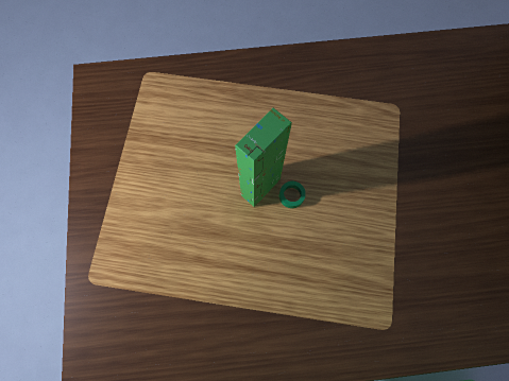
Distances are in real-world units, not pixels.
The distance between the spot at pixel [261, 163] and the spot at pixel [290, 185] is 19.4 cm.
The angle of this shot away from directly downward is 16°.
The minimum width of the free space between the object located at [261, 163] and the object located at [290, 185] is 1.4 cm.
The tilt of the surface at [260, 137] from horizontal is 0°.
